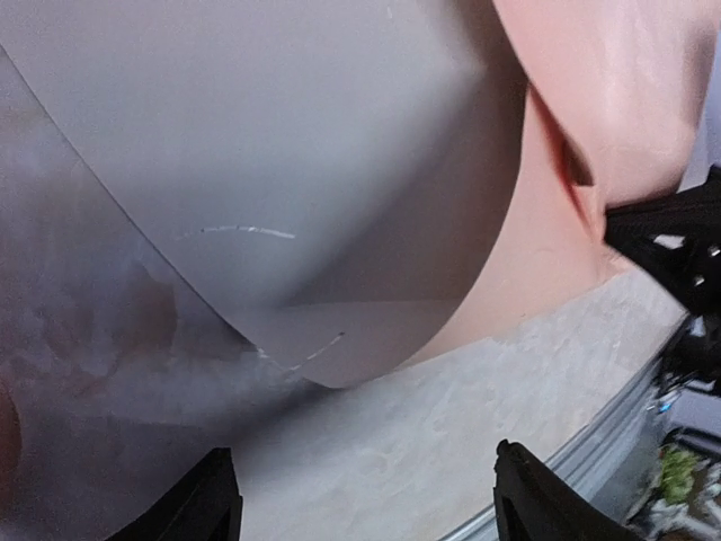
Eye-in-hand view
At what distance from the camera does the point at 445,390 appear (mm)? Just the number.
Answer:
141
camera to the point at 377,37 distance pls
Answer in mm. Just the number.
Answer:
99
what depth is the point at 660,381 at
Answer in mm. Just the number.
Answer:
378
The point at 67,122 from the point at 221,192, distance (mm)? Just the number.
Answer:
39
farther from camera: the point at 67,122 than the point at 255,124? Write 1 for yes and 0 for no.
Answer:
0
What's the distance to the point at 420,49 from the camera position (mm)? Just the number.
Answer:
108
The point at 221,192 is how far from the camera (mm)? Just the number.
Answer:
85
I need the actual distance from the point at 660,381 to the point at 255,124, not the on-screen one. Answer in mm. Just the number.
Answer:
516
